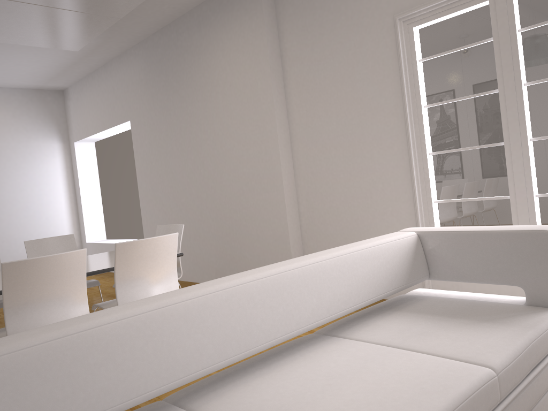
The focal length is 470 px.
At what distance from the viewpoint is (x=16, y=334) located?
50.0 inches

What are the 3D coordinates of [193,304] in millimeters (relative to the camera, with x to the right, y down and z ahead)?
(-257, 349, 1525)

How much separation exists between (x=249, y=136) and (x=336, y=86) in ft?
3.99

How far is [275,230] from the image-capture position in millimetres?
5209

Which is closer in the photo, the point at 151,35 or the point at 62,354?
the point at 62,354

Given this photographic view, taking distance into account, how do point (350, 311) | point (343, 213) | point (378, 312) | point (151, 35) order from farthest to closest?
point (151, 35) > point (343, 213) > point (378, 312) > point (350, 311)

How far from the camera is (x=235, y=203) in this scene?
568 cm

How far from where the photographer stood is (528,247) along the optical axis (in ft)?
6.93

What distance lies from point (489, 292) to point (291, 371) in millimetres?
2678

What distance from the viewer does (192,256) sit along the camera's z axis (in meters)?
6.46

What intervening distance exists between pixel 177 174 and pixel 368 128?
3089 millimetres

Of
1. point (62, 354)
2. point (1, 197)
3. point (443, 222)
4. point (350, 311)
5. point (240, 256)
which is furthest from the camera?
point (1, 197)

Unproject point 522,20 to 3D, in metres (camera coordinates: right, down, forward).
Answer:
(1.80, -1.27, 3.44)

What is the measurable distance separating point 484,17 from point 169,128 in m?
4.26

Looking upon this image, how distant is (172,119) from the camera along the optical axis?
651 cm

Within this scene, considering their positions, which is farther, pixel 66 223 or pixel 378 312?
pixel 66 223

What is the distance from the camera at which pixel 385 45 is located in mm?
4209

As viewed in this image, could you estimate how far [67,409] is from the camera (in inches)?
47.7

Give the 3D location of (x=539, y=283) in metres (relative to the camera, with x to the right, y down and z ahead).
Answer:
(1.17, 0.39, 2.09)

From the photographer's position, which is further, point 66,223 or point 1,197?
point 66,223

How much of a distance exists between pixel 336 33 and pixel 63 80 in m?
5.89

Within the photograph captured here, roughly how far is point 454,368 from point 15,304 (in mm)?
2368

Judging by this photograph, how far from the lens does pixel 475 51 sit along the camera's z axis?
12.1 ft
